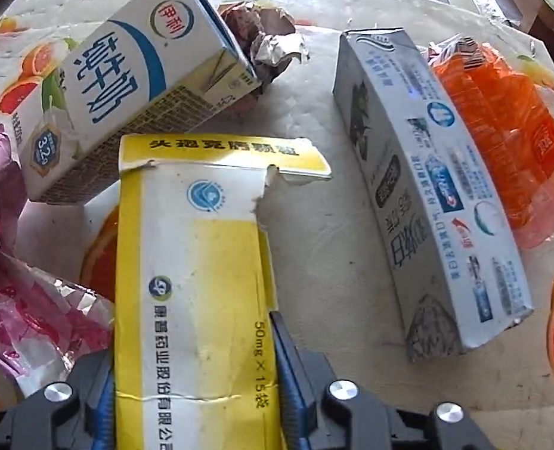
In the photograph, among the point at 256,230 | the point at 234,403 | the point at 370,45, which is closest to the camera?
the point at 234,403

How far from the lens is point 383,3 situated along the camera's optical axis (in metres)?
0.246

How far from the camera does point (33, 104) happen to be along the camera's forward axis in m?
0.135

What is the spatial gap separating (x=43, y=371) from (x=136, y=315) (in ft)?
0.206

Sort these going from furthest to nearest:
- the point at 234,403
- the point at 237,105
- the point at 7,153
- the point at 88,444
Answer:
the point at 237,105
the point at 7,153
the point at 234,403
the point at 88,444

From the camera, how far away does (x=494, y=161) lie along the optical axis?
148 millimetres

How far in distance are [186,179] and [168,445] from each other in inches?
2.91

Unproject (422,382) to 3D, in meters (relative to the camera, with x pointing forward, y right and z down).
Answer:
(0.144, 0.068, 0.068)

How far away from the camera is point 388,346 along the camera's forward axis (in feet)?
0.494

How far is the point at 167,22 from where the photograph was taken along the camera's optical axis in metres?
0.116

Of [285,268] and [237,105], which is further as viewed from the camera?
[237,105]

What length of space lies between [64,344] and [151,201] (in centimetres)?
7.5

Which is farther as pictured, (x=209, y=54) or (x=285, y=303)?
(x=285, y=303)

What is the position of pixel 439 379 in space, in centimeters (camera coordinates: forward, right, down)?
(14.5, 7.7, 6.8)

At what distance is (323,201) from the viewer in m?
0.176

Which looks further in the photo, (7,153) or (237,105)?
(237,105)

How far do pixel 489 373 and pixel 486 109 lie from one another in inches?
4.78

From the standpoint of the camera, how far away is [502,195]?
0.151 m

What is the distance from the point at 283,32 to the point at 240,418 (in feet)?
0.605

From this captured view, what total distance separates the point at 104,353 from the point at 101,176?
92 millimetres

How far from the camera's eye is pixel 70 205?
0.169m

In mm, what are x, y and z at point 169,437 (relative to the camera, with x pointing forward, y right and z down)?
(74, -24, 51)

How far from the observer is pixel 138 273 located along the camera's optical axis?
0.297ft
